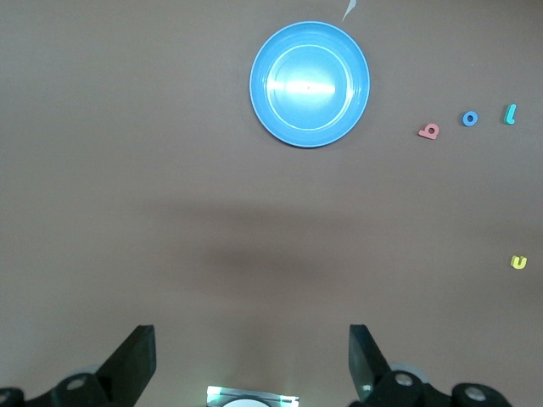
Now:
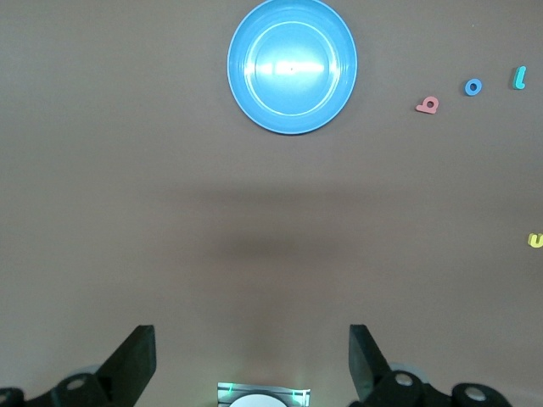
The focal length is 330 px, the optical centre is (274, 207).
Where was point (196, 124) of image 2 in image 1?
[213, 130]
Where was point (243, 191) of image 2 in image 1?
[252, 197]
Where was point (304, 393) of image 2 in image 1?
[293, 400]
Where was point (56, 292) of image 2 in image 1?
[53, 284]
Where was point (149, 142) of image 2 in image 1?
[166, 143]
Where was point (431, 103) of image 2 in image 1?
[432, 130]
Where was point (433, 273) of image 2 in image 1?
[424, 288]
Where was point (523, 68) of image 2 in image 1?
[514, 106]
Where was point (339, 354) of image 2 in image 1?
[330, 363]
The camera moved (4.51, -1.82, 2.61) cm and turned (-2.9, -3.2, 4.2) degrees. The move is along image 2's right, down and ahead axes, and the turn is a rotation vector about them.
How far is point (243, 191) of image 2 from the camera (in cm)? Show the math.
In image 1: (252, 197)
Lens distortion: small
Corrected for the turn = (252, 197) rotated by (2.9, 3.2, -4.2) degrees = (269, 181)
Shift in x = 269 - 243 = 26 px
Pixels from centre = 269 - 274 = -5 px
Depth = (focal length * move right - pixels from centre * move ahead) / shift = (330 * 4.51 - (-5) * 2.61) / 26 = (1488.3 - (-13.05)) / 26 = 1501.35 / 26 = 57.7 cm
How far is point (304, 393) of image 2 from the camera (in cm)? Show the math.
In image 1: (293, 400)
Lens distortion: small
Corrected for the turn = (293, 400) rotated by (2.9, 3.2, -4.2) degrees = (324, 377)
Shift in x = 324 - 304 = 20 px
Pixels from centre = 324 - 274 = 50 px
Depth = (focal length * move right - pixels from centre * move ahead) / shift = (330 * 4.51 - 50 * 2.61) / 20 = (1488.3 - 130.5) / 20 = 1357.8 / 20 = 67.9 cm
